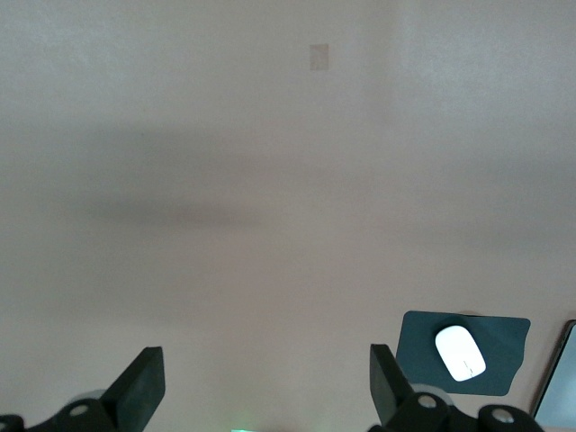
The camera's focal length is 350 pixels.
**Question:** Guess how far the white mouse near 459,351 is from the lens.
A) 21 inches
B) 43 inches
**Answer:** A

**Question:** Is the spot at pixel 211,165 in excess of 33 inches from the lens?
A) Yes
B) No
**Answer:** B

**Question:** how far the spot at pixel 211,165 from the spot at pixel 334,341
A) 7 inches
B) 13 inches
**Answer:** B

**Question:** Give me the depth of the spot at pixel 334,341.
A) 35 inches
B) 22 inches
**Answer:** B

